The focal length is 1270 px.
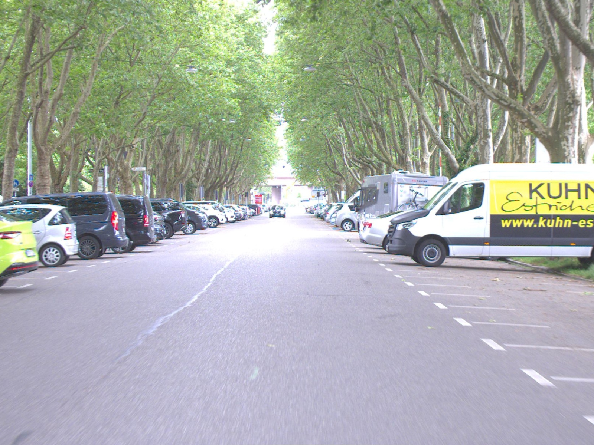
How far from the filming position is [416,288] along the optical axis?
2194 centimetres

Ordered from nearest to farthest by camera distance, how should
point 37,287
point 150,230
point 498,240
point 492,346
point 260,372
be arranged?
point 260,372 < point 492,346 < point 37,287 < point 498,240 < point 150,230

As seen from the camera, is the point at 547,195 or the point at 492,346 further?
the point at 547,195

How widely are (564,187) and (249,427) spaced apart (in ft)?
77.2

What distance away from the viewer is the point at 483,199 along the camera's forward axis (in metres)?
32.7

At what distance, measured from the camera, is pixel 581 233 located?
3094 centimetres

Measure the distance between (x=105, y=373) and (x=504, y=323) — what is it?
21.2 feet

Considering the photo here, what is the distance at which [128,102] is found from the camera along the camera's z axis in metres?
69.4

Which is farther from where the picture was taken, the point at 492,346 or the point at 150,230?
the point at 150,230

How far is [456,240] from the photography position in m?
31.2

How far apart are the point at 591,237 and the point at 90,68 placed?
37175 millimetres

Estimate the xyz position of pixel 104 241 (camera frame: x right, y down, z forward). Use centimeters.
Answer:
(-547, 54, 3623)

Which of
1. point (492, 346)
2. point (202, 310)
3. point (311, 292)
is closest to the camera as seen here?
point (492, 346)

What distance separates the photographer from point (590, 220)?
30907 mm

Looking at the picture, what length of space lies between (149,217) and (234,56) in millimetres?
34584

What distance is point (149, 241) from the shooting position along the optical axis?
41.6 m

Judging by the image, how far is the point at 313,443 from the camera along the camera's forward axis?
26.4 feet

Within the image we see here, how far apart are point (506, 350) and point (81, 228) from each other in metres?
19.9

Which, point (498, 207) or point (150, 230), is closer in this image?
point (498, 207)

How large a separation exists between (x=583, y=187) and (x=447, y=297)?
476 inches

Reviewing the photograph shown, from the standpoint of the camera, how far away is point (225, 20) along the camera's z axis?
244ft

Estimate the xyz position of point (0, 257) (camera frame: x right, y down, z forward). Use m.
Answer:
(-4.93, 0.57, 21.25)

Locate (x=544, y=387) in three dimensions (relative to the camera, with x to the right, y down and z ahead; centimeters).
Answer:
(204, 135, 1046)
